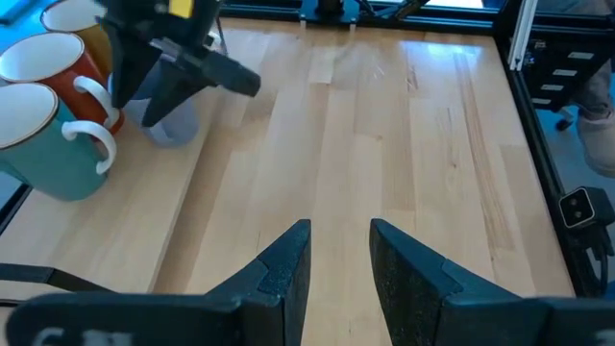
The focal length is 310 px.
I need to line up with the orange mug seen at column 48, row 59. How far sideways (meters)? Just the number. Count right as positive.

-0.323

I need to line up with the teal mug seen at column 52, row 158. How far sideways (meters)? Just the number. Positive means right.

-0.286

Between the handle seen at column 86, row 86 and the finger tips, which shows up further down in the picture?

the finger tips

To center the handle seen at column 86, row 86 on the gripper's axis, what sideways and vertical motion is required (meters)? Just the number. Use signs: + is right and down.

(-0.276, -0.031)

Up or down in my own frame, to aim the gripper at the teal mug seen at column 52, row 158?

down

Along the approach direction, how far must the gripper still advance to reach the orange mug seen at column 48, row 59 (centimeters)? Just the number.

29.5

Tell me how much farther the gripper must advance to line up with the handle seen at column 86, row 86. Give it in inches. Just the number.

11.1

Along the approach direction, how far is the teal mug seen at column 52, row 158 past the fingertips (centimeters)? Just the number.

21.7

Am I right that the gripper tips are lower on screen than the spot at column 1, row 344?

no

